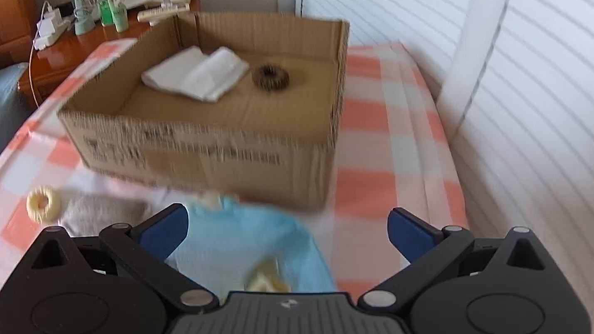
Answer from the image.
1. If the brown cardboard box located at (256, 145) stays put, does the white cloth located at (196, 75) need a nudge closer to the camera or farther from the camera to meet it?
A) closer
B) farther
A
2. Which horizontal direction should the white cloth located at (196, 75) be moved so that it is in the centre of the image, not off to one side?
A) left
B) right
B
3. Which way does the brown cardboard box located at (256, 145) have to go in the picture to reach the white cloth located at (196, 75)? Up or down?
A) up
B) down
A
